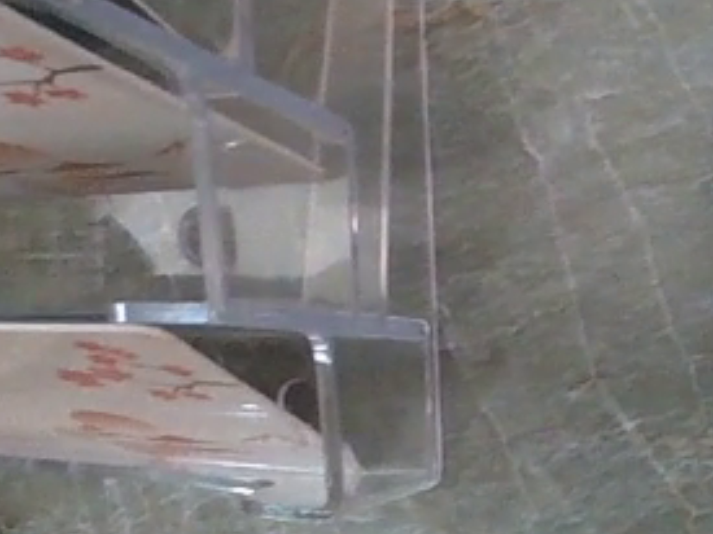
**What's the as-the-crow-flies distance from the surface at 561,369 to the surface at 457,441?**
Approx. 17 mm.

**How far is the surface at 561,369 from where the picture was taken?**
Approx. 127 mm.

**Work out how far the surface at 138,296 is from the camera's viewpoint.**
Approx. 152 mm.

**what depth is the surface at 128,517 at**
Approx. 157 mm.

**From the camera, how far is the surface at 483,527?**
Approx. 133 mm.

